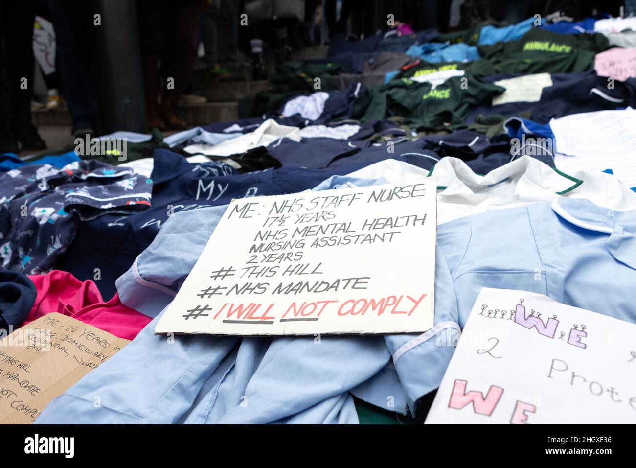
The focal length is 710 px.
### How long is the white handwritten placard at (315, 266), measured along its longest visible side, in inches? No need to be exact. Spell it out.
fifteen inches

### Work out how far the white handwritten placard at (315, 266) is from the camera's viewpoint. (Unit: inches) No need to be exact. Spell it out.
thirty-seven inches

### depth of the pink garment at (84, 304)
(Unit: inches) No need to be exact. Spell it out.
forty-four inches

